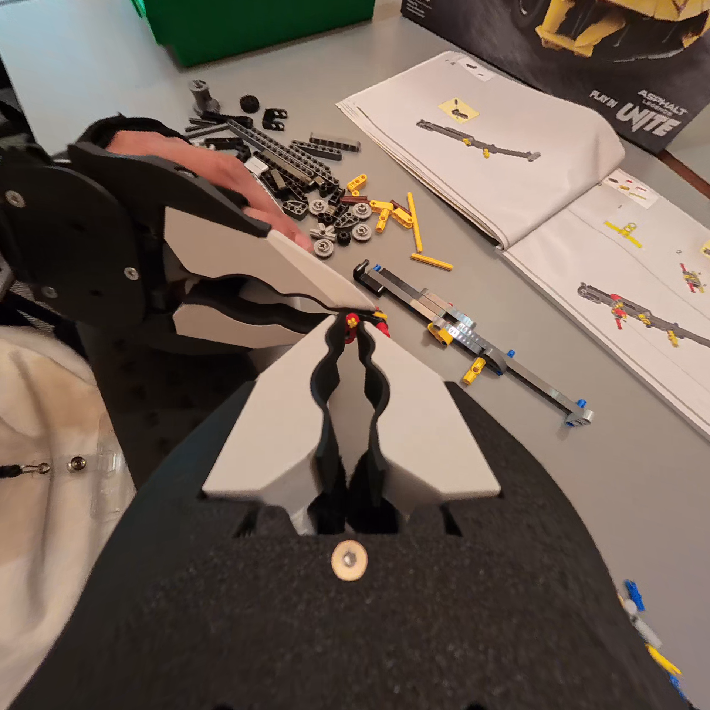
Depth comparison of the open instruction booklet seen at column 499, row 154 and the spot at pixel column 219, row 511: the farther is the open instruction booklet seen at column 499, row 154.
The spot at pixel column 591, row 446 has a depth from the camera of 22.9 centimeters.
Checking the spot at pixel column 411, row 364 against the spot at pixel column 678, row 139, the farther from the camera turns out to be the spot at pixel column 678, row 139.
